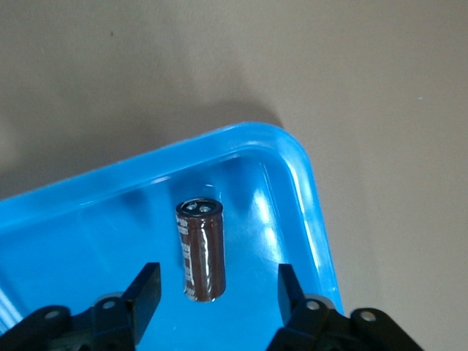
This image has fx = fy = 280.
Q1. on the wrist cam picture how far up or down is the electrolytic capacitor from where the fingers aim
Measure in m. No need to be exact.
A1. up: 0.02 m

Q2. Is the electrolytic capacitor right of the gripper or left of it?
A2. left

